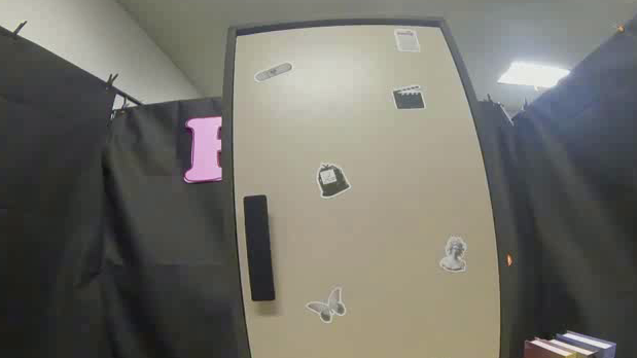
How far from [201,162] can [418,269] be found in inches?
39.54

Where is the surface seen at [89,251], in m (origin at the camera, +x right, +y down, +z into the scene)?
(-0.803, 0.245, 0.954)

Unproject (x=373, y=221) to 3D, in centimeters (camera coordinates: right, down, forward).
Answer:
(6.4, 5.7, 39.2)

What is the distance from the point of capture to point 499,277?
370mm

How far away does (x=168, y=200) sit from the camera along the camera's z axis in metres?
1.12

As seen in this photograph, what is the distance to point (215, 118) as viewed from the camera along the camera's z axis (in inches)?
49.02

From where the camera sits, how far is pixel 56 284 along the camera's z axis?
77.8 cm

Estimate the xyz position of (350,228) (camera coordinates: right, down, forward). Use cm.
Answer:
(3.7, 6.6, 39.0)

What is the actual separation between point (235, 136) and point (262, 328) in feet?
0.91

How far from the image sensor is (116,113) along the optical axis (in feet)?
3.89

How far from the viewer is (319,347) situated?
13.93 inches

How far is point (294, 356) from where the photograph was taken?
1.153 feet

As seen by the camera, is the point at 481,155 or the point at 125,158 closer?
the point at 481,155

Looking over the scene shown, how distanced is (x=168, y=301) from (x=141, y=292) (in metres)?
0.11

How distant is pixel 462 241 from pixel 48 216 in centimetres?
112.0

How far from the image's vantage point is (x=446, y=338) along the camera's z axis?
35.1 cm

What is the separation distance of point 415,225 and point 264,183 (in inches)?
7.50

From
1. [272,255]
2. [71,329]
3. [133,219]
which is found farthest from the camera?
[133,219]

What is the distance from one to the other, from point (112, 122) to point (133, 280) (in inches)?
28.00

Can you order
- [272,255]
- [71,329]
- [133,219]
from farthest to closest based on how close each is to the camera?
[133,219], [71,329], [272,255]

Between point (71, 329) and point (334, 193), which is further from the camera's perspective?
point (71, 329)

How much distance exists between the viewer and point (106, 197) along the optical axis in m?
1.07

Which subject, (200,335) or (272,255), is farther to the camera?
(200,335)
